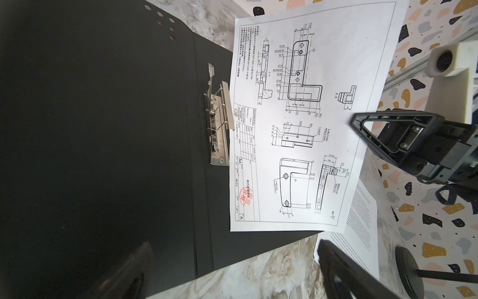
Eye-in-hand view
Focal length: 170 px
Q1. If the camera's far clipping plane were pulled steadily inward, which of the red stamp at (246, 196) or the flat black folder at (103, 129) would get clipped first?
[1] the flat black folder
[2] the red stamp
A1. 2

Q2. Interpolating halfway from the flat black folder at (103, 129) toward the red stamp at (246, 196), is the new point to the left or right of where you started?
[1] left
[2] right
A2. 2

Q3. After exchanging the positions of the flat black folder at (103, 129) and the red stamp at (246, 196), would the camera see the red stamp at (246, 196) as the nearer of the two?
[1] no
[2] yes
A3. 2

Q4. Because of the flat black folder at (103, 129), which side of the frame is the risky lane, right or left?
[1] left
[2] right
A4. 1

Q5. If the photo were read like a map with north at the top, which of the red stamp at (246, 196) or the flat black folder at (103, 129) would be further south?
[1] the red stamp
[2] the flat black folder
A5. 1

